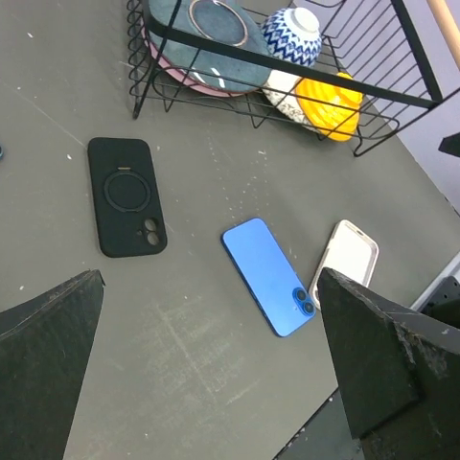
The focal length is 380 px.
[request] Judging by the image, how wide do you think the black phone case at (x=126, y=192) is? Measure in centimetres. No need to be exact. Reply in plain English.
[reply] To fit around the black phone case at (x=126, y=192), the fingers should spread 8 cm.
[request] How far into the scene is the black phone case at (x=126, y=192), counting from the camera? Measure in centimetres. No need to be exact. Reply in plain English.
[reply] From where the picture was taken, the black phone case at (x=126, y=192) is about 43 cm away.
